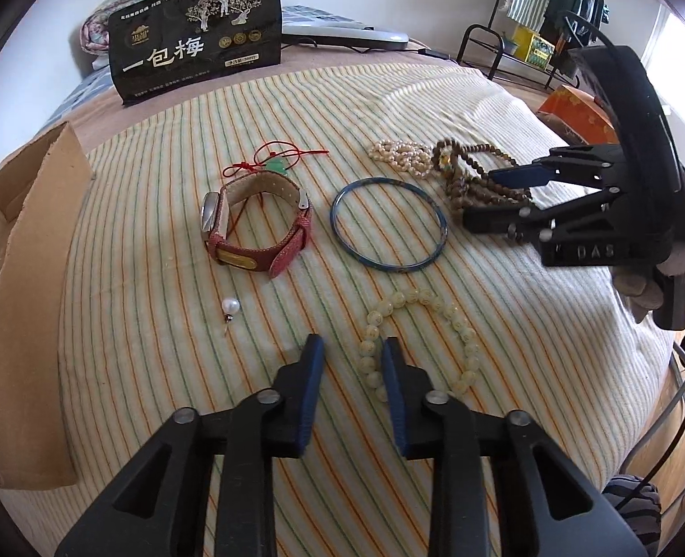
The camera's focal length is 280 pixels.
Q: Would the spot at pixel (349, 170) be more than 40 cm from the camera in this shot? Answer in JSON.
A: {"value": false}
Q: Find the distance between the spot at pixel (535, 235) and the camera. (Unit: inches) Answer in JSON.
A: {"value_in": 5.0}
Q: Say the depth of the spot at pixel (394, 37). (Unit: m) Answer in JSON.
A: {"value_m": 0.343}
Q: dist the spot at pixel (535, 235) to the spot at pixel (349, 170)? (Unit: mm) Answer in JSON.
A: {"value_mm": 125}
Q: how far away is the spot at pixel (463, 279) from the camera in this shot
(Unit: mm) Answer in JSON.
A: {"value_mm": 146}
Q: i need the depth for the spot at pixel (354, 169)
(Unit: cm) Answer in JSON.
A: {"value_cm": 17.9}
